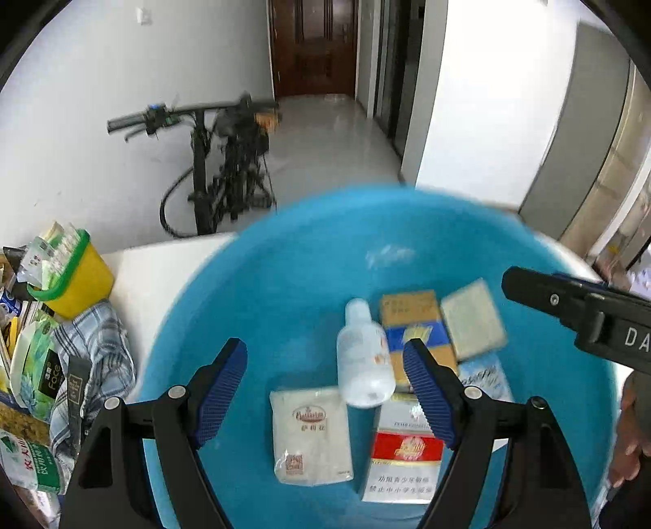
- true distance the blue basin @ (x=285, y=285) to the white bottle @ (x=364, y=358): 7.8 cm
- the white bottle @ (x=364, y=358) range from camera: 16.9 cm
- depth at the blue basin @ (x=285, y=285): 18.2 cm
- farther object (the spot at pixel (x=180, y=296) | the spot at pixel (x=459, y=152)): The spot at pixel (x=459, y=152)
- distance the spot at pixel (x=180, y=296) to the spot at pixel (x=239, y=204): 111.9 cm
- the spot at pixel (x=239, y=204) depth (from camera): 114.2 cm
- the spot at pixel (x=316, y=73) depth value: 277.2 cm
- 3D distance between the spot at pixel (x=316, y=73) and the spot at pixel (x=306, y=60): 26.7 cm
